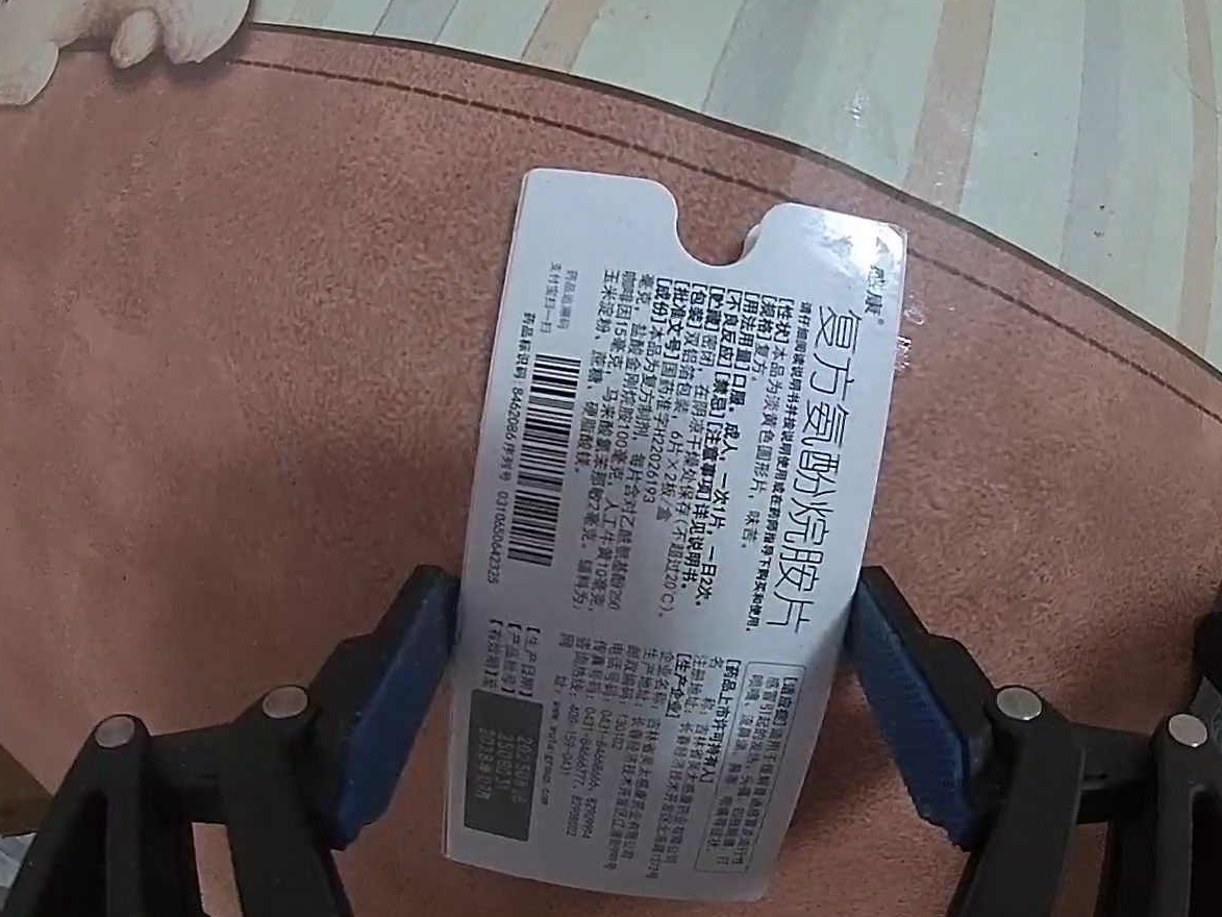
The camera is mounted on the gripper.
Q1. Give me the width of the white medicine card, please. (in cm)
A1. 7.3 cm.

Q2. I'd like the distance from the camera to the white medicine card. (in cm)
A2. 11.2 cm.

